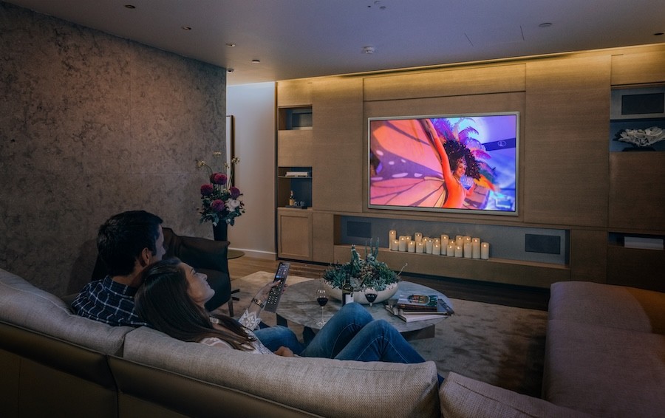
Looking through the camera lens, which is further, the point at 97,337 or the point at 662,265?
the point at 662,265

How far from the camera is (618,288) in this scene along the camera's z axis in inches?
128

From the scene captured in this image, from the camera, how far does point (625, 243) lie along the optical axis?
461 cm

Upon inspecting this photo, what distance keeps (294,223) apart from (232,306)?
2.47m

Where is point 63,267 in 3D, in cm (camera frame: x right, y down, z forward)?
(-222, 49, 381)

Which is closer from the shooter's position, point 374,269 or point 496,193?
point 374,269

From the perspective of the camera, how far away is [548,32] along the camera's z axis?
12.9ft

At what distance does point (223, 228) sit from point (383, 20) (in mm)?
2603

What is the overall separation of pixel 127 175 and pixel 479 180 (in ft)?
12.3

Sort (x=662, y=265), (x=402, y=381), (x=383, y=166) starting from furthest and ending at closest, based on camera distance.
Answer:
(x=383, y=166), (x=662, y=265), (x=402, y=381)

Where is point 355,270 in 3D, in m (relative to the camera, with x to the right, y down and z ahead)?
(0.17, 0.44, 3.32)

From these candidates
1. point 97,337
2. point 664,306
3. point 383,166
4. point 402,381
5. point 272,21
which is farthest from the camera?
point 383,166

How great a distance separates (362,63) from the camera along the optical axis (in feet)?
16.8

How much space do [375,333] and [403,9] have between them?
2514 mm

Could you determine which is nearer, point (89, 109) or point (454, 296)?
point (89, 109)

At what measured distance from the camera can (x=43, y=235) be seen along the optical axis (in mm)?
3625

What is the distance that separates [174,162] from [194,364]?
391 cm

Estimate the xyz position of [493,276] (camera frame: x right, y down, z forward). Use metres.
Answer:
(1.82, 0.77, 5.22)

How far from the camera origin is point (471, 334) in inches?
142

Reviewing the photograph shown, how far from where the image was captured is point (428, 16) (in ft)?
11.6

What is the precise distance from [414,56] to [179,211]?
9.79ft

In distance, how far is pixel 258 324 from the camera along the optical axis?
2406mm

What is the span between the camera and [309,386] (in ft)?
3.76
